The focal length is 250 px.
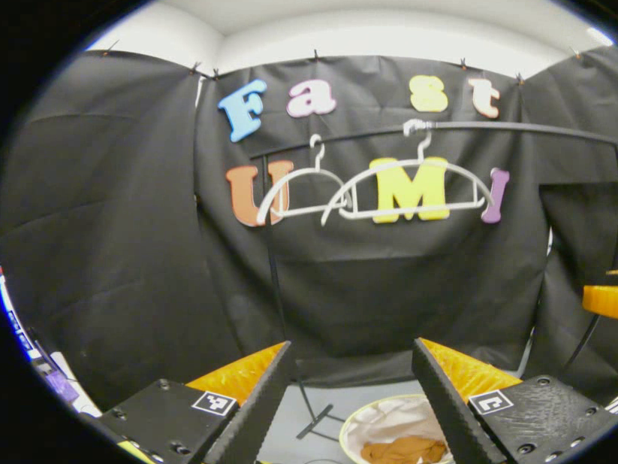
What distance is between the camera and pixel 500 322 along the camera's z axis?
847mm

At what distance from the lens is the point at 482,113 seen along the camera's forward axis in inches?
27.31

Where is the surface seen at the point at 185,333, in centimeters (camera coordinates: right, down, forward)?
(-56.7, 47.7, 87.5)

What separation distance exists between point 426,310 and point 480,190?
65.2cm

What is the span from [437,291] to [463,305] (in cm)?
17.4

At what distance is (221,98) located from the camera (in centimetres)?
93.3

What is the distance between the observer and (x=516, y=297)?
802 millimetres

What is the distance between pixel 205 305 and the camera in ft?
3.276

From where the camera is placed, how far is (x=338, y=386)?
1.084 metres

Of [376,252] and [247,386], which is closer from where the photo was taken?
[247,386]

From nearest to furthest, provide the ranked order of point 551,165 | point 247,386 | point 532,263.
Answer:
1. point 247,386
2. point 551,165
3. point 532,263

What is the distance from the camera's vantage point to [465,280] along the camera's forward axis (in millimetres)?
883

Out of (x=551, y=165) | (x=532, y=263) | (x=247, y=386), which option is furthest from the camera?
(x=532, y=263)

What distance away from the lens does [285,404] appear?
98.2 centimetres

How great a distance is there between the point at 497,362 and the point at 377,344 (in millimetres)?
733

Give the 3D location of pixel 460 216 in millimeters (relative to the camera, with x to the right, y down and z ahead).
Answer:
(593, -75, 826)

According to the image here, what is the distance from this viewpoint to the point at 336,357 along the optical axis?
112.9cm

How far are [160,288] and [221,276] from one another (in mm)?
351

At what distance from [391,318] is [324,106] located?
108.7cm

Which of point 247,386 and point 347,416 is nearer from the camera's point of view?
point 247,386

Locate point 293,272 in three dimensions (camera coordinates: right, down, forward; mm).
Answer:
(-68, 195, 1032)

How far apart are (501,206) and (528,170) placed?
0.230 metres

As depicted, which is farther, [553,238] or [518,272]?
[518,272]
